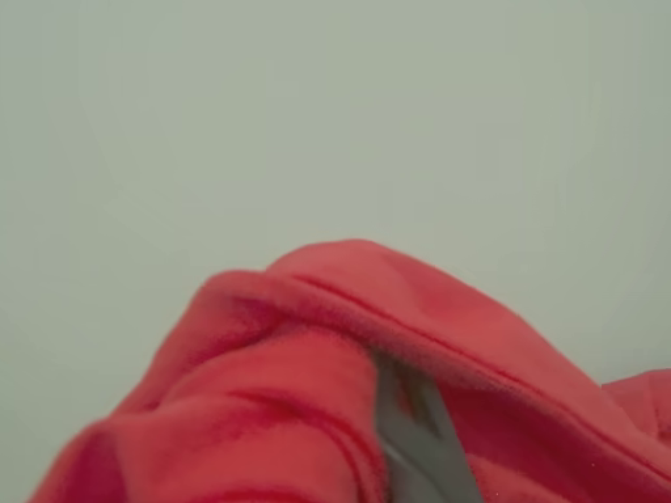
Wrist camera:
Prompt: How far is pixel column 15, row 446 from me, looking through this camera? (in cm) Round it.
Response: It's 71 cm away.

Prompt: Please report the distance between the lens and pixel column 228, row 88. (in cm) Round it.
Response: About 63 cm from the camera.

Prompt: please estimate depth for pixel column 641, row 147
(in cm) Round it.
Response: It's 69 cm away.

